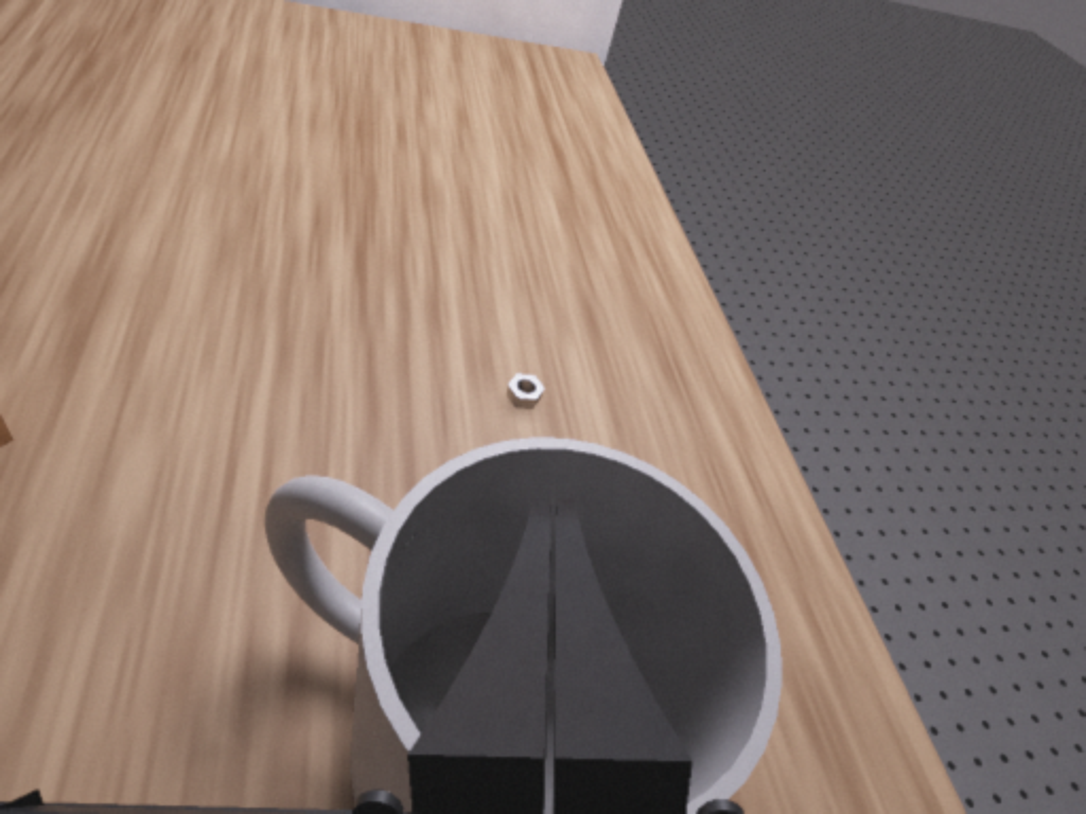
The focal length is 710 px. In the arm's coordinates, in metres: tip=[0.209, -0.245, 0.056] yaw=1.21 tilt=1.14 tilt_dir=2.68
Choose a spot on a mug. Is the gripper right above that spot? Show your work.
Mug: pixel (465, 560)
Spot straight below the gripper: (487, 671)
Error right in the picture ≈ -0.013 m
Error up in the picture ≈ 0.014 m
Picture right, in the arm's axes = (cos(yaw), sin(yaw)) = (cos(1.21), sin(1.21)) = (0.353, 0.936)
Picture up, in the arm's axes = (-sin(yaw), cos(yaw)) = (-0.936, 0.353)
Move = error right × picture right + error up × picture up = -0.013 × (0.353, 0.936) + 0.014 × (-0.936, 0.353) = (-0.018, -0.007) m
New position = tip + move = (0.209, -0.245) + (-0.018, -0.007) = (0.191, -0.252) m
Distance to move = √((-0.018)² + (-0.007)²) = 0.019 m
Lined up (within 0.02 m)? 0.019 < 0.02, so yes
